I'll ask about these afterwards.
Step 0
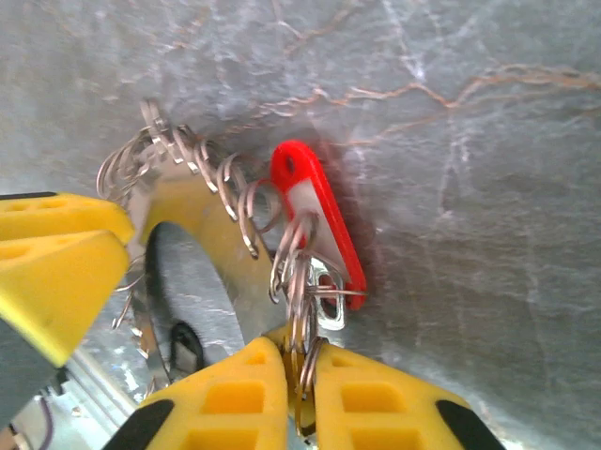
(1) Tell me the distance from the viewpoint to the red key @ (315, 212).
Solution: About 9.4 centimeters.
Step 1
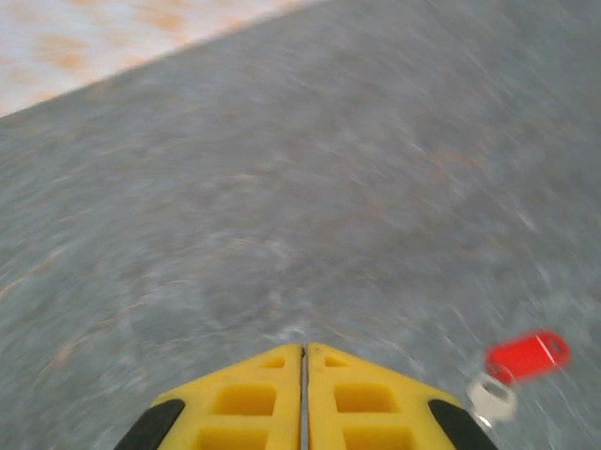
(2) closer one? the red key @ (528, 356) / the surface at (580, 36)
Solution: Pretty sure it's the red key @ (528, 356).
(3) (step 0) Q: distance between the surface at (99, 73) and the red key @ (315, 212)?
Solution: Looks like 12.4 centimeters.
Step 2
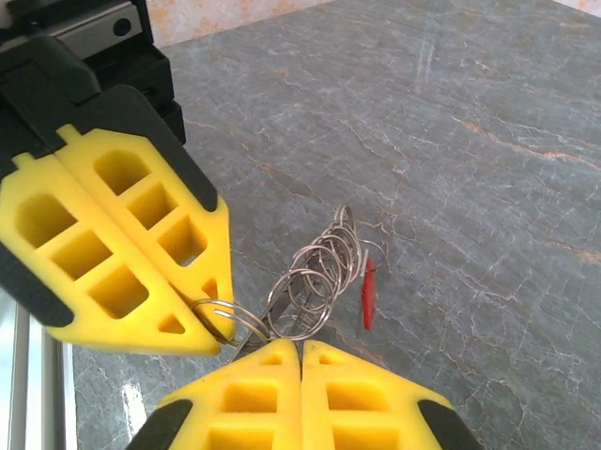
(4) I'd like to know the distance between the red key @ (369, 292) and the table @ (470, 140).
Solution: Best guess: 19.9 centimeters.
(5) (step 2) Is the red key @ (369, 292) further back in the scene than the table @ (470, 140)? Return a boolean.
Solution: false
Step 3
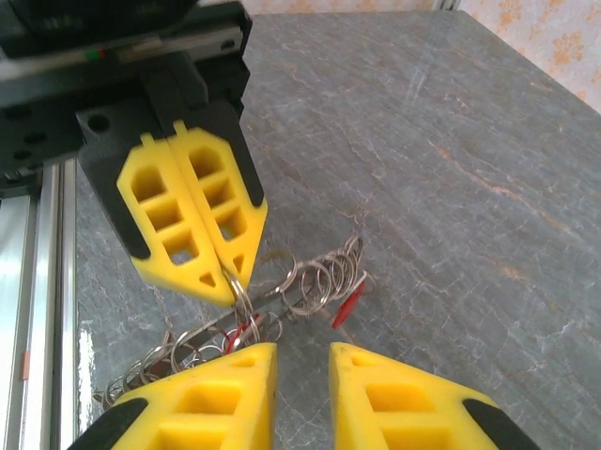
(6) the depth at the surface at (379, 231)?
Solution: The surface at (379, 231) sits about 34.8 centimeters away.
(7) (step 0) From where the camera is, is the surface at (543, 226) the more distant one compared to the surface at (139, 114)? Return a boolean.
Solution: false
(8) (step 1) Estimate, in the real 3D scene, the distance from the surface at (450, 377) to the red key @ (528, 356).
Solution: Straight line: 4.8 centimeters.
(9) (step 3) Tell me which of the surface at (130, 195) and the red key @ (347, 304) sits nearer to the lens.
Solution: The surface at (130, 195) is closer to the camera.
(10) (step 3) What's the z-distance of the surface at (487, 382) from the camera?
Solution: 27.2 centimeters, roughly.
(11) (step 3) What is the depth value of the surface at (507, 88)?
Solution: Close to 55.8 centimeters.
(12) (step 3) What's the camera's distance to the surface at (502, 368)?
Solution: Roughly 27.9 centimeters from the viewpoint.
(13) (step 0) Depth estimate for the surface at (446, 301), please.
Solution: 8.7 centimeters from the camera.
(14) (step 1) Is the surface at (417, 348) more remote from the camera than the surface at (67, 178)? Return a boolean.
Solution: false
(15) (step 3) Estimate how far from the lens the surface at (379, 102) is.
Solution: 48.8 centimeters from the camera.
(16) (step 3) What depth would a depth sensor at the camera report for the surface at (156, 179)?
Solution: It's roughly 12.3 centimeters from the lens.
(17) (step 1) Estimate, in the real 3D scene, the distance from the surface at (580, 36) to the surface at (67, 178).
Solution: Somewhere around 52.8 centimeters.
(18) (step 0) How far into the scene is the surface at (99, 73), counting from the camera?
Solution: I'd estimate 15.4 centimeters.
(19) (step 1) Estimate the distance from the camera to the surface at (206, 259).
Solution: The surface at (206, 259) sits about 31.8 centimeters away.
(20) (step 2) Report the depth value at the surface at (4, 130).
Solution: Close to 8.5 centimeters.
